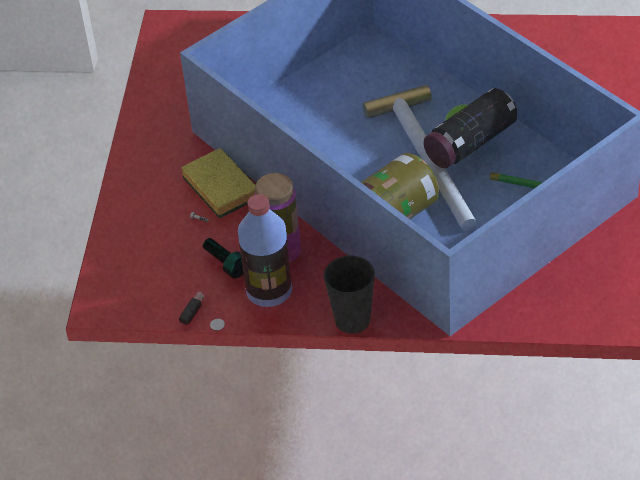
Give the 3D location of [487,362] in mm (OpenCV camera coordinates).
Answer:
(329, 241, 3430)

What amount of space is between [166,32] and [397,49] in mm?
403

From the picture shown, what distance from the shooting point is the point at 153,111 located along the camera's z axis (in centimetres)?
287.7

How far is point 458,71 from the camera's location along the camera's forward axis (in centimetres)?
286.6

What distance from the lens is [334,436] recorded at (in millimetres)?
3330

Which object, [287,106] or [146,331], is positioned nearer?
[146,331]

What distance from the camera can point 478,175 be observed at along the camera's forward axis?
2.73m

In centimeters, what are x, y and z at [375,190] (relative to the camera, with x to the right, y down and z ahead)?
(8.2, -7.3, 259.3)

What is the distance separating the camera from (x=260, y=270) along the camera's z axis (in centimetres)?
251.3

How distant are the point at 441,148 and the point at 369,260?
21.0cm

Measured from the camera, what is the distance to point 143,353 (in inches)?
137.74

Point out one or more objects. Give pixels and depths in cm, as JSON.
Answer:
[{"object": "plug", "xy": [191, 308], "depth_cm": 256.1}, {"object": "hammer", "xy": [417, 140], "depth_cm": 275.4}]

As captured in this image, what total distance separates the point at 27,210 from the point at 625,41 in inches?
57.63

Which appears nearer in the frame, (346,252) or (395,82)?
(346,252)

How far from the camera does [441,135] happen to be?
8.676ft

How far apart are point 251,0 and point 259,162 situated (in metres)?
1.60

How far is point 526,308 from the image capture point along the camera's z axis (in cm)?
253.9

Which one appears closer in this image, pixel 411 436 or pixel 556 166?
pixel 556 166
